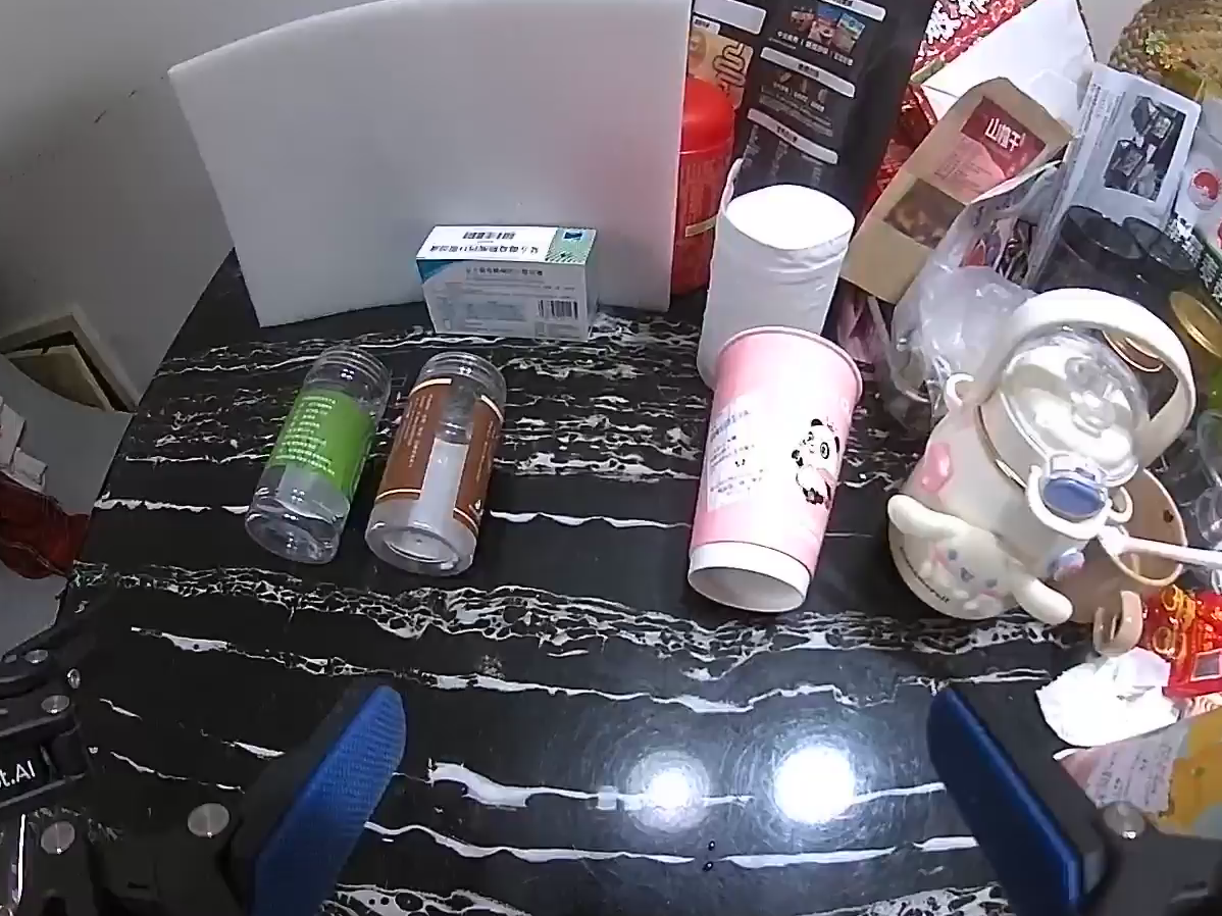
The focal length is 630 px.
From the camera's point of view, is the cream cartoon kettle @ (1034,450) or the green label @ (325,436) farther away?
the green label
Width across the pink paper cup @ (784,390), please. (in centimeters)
around 7.0cm
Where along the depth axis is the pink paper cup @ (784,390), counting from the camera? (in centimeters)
around 32.4cm
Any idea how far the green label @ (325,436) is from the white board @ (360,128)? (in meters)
around 0.208m
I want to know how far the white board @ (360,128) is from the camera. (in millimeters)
around 326mm
